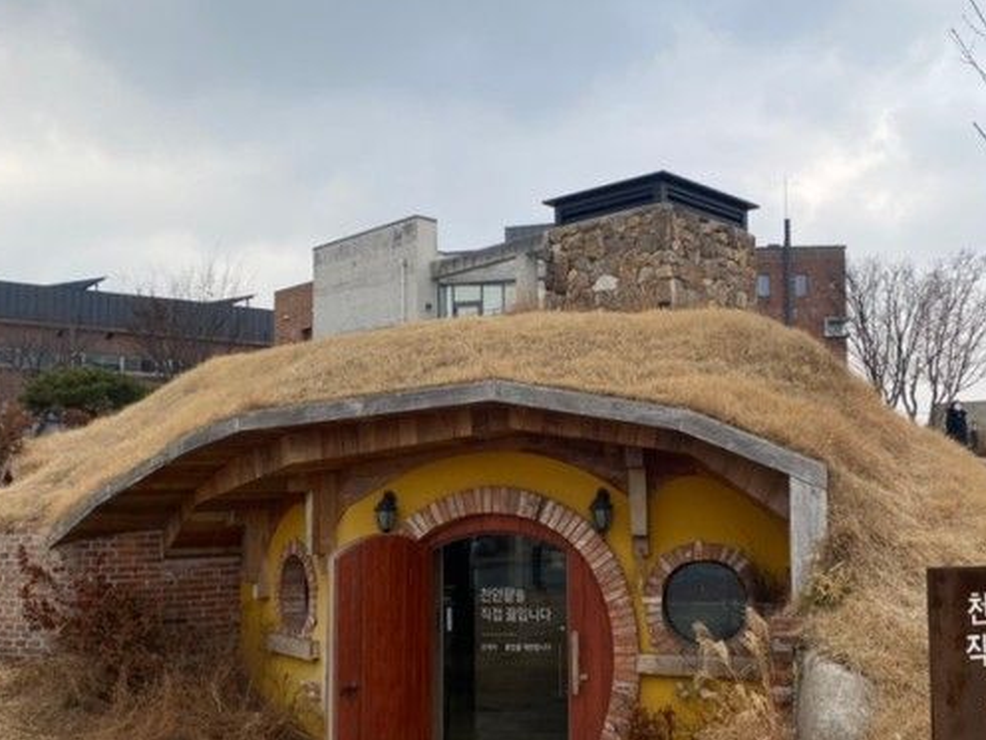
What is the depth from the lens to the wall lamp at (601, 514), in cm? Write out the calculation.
Edges: (602, 486), (602, 535)
True size across the view ≈ 37.4 cm
Size in pixels = 535 - 486 = 49 px
Focal length ≈ 1120 px
Distance from the camera = focal length × true size / size in pixels = 1120 × 37.4 / 49 = 854.9 cm
